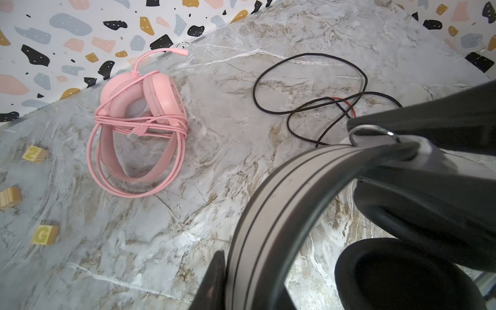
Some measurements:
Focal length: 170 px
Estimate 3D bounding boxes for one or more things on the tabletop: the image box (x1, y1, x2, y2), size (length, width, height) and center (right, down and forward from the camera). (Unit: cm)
- pink headset: [87, 48, 188, 198]; [23.0, 17.6, 9.9]; [-20.3, -4.5, 33.0] cm

